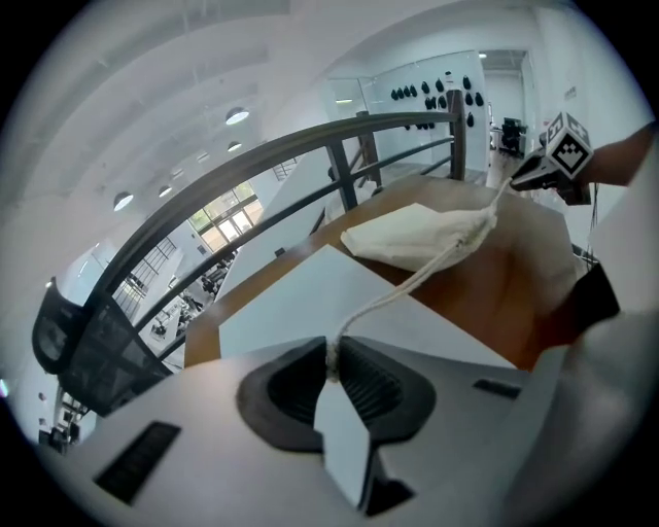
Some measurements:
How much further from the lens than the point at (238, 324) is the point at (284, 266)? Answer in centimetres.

17.5

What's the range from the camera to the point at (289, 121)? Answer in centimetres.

326.7

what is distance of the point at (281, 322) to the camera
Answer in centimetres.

19.0

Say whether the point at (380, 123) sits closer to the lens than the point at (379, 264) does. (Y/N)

N

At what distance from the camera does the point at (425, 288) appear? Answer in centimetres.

21.9

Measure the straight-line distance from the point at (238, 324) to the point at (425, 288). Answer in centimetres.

29.6

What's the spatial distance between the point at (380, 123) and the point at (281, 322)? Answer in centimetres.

84.3

